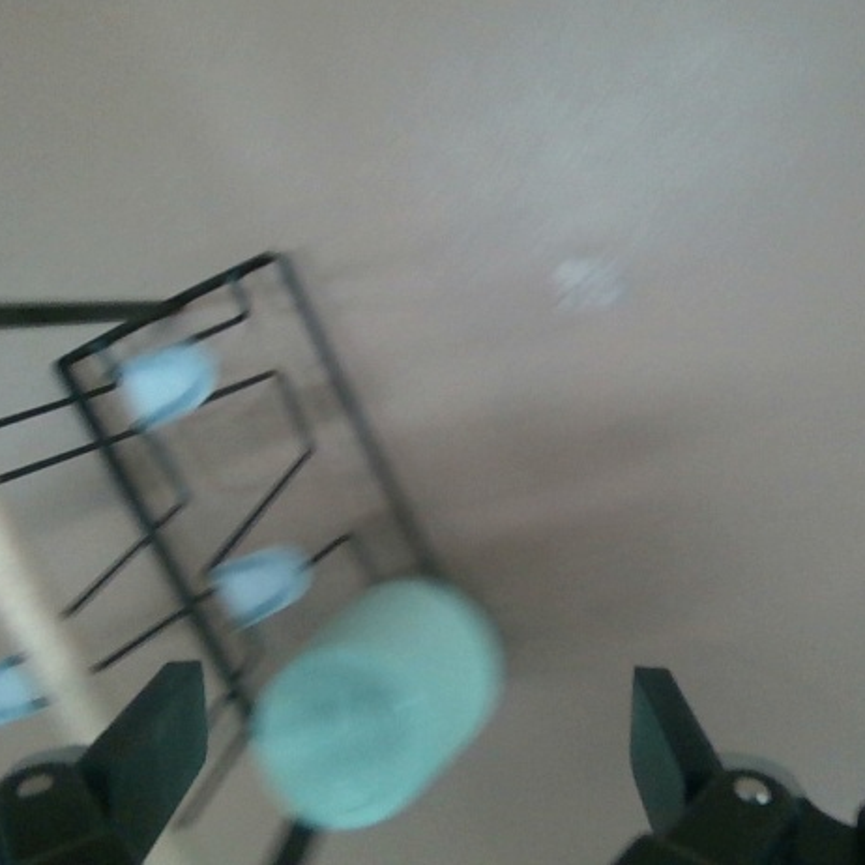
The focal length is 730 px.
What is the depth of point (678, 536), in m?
0.36
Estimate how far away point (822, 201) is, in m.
0.33
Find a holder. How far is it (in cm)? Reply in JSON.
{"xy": [223, 465], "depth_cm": 37.5}
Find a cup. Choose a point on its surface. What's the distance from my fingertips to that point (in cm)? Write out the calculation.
Where the fingertips would meet: at (425, 682), depth ≈ 16.4 cm
Cup: at (369, 704), depth ≈ 25.6 cm
Ahead = object depth − fingertip depth = 25.6 − 16.4 = 9.2 cm
Right of the fingertips ≈ -2.6 cm
Down from the fingertips ≈ 4.2 cm
Straight-line distance = √(ahead² + right² + down²) = √(9.2² + (-2.6)² + 4.2²) = 10.4 cm
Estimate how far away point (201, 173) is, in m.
0.35
